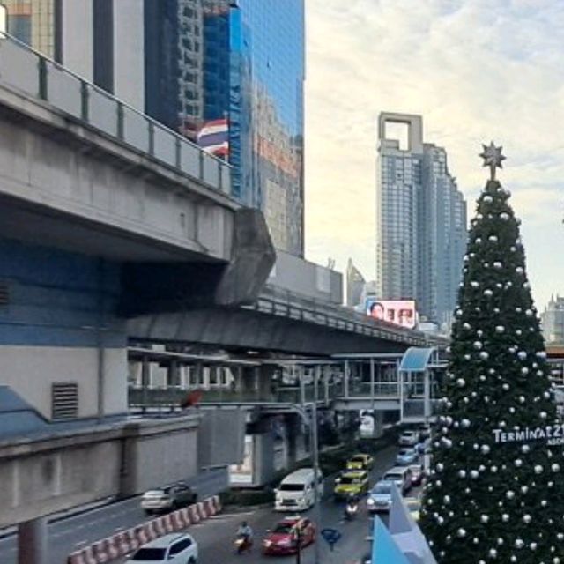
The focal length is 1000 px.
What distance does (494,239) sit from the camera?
16.3 metres

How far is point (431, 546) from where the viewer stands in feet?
53.0

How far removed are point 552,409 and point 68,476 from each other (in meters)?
7.94

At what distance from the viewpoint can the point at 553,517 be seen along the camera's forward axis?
15953 millimetres

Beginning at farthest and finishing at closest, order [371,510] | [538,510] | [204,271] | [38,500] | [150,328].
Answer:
[371,510], [150,328], [204,271], [538,510], [38,500]

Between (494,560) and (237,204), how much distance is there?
7918 mm

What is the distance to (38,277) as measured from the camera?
54.5 feet

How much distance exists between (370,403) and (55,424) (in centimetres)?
3587

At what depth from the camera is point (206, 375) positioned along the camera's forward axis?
164 feet

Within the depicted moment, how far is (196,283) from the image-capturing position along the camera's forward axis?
1964 cm

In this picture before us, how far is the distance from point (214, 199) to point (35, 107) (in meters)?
6.32

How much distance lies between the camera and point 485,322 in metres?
16.2

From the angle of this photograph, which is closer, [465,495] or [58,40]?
[465,495]

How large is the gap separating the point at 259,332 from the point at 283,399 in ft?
50.5

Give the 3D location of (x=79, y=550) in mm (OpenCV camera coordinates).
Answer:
(-5476, 7266, 27172)

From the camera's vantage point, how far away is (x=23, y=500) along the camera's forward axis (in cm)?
1174

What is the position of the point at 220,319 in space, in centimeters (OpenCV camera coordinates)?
(-175, 107, 2866)

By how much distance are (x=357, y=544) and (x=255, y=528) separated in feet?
18.8

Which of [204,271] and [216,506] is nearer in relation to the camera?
[204,271]

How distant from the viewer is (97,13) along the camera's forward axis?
7144cm

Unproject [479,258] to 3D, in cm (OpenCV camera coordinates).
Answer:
(323, -38, 1639)

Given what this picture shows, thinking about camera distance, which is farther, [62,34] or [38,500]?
[62,34]

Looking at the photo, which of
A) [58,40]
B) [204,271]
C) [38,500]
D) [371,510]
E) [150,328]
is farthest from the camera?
[58,40]
